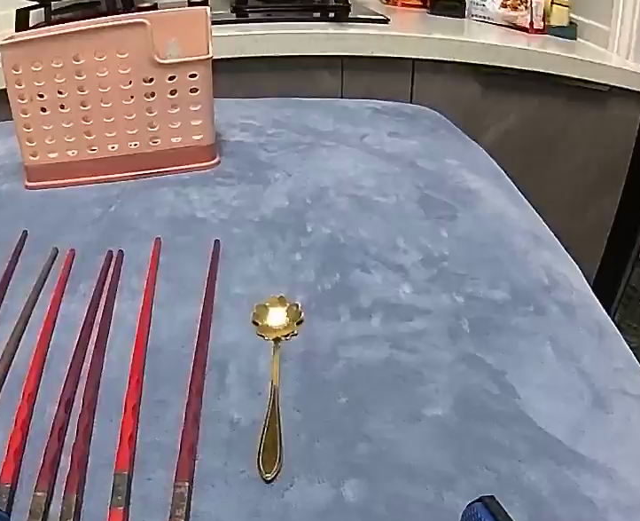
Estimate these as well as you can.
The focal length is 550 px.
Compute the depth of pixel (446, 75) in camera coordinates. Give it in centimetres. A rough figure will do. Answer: It's about 89 cm away.
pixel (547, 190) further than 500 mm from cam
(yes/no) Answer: yes
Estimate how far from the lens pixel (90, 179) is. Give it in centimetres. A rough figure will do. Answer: It's 46 cm away.
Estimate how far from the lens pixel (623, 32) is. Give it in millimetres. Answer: Pixel (623, 32) sits about 970 mm away.
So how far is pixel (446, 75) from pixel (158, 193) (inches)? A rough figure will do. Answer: That's roughly 25 in.
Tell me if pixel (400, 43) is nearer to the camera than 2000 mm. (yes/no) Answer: yes
